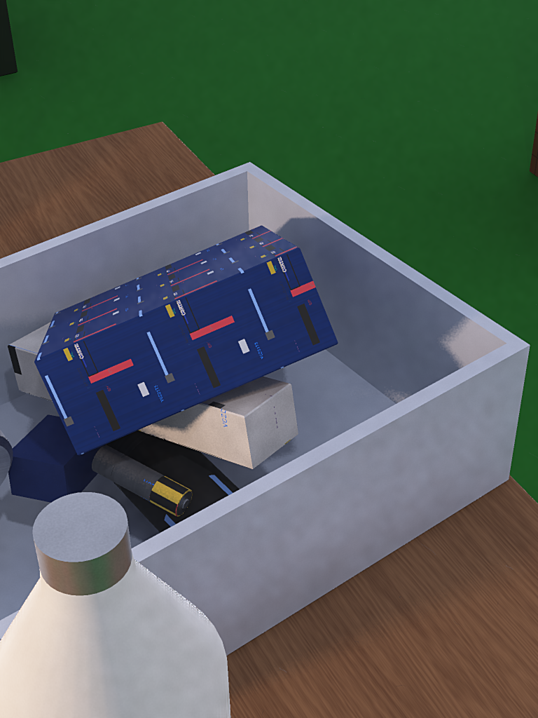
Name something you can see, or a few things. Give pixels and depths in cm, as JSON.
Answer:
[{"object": "block", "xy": [49, 463], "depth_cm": 72.9}]

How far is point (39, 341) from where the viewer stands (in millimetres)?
827

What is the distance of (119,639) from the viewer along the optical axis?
378mm

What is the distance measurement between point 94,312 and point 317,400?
0.20 m

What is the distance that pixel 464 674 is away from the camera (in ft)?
2.28

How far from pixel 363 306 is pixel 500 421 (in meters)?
0.15

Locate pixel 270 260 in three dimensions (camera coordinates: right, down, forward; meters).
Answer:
(0.001, -0.058, 0.686)

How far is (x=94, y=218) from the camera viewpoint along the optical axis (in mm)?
1096

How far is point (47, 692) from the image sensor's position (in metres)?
0.38

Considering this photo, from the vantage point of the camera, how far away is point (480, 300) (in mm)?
2401

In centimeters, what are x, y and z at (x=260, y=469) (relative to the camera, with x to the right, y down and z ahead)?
(-0.6, 7.8, 82.5)

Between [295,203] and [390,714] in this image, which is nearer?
[390,714]

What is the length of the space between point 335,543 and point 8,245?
0.49 meters

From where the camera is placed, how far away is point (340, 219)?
2652 mm

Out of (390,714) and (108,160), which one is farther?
(108,160)

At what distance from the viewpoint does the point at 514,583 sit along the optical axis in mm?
747

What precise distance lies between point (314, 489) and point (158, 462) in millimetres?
127

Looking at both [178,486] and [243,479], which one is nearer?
[178,486]
